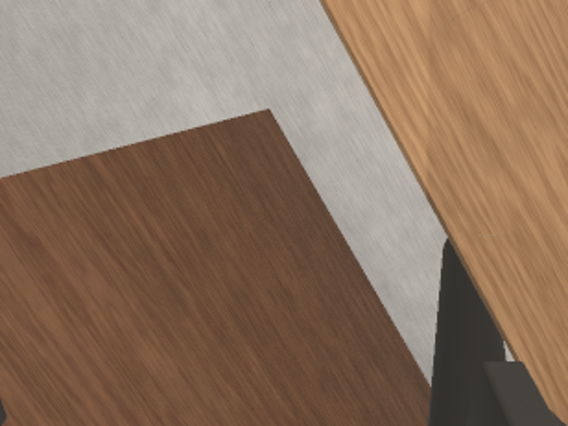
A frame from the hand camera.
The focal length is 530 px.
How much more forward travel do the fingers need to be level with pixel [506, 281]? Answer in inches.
4.2 inches

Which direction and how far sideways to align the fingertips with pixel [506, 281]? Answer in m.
right 0.090 metres

